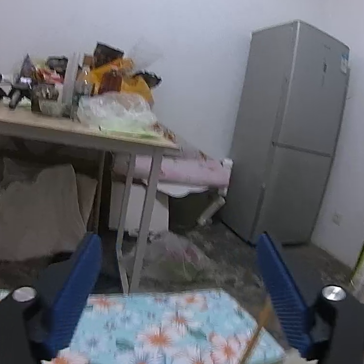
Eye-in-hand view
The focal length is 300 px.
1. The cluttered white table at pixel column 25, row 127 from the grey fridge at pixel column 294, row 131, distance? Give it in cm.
167.6 cm.
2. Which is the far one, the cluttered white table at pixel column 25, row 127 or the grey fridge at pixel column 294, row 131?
The grey fridge.
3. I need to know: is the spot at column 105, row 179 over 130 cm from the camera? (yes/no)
Yes.
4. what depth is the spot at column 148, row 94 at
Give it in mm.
1771 mm.
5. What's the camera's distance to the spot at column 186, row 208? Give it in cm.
212.3 cm.
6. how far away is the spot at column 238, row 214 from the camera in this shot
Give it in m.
2.214 m.
